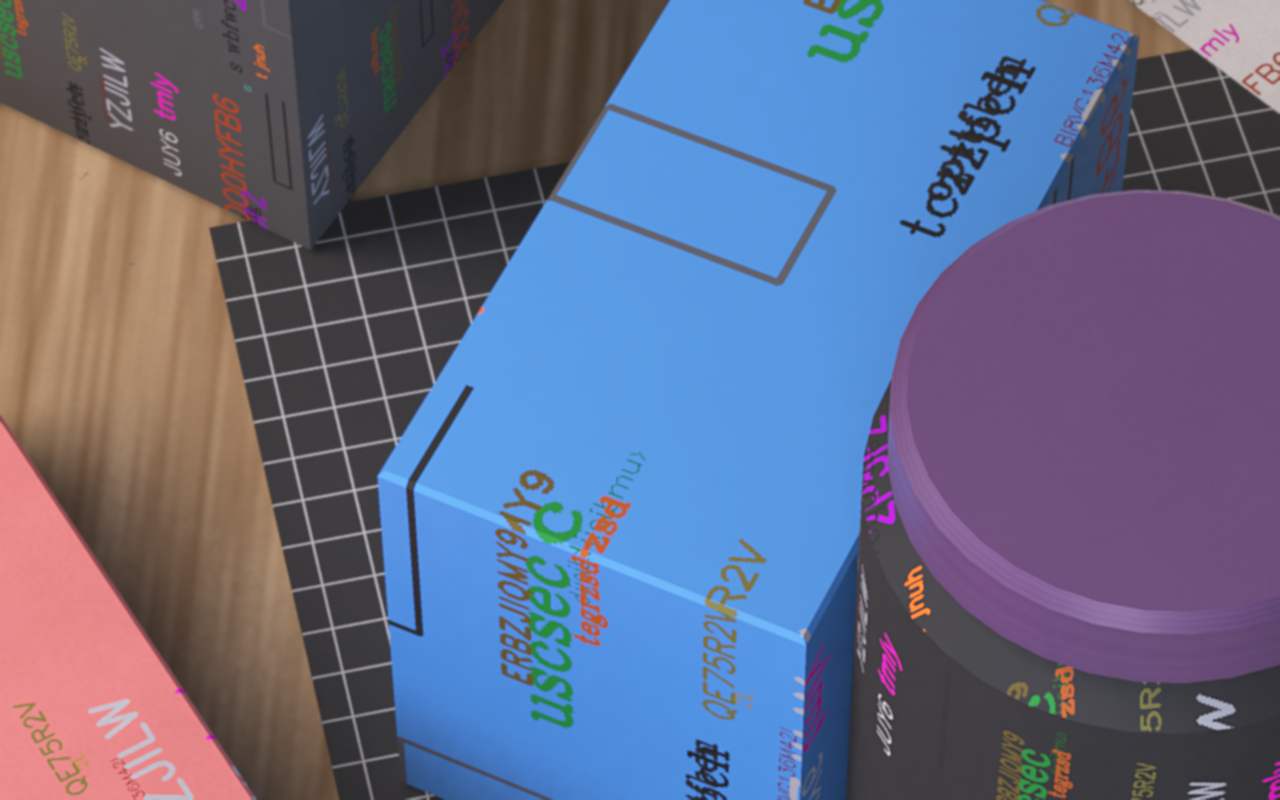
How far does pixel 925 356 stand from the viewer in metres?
0.682

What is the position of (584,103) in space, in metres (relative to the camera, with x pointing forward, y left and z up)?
(0.874, 0.009, 0.048)

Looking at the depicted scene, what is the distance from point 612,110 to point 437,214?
9.6 centimetres

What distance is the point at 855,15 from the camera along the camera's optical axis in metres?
0.779

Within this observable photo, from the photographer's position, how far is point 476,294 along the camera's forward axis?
85.1 centimetres

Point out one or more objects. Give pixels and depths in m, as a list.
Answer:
- box [710,392]: 0.741 m

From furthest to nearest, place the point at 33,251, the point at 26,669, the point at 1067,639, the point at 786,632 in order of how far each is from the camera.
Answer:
the point at 33,251
the point at 26,669
the point at 786,632
the point at 1067,639

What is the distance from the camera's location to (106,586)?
30.42 inches

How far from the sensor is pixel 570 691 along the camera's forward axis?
755 millimetres

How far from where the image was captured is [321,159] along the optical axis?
2.767 feet

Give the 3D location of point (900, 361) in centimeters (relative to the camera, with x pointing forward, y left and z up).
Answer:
(68.3, -3.3, 0.5)

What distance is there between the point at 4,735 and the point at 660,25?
5.44 inches

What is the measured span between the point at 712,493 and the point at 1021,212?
0.065 m

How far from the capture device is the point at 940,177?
762mm

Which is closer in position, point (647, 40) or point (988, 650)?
point (988, 650)

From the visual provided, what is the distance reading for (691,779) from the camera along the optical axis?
759mm

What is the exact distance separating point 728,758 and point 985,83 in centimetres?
10.4

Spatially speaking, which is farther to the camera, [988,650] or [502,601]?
[502,601]
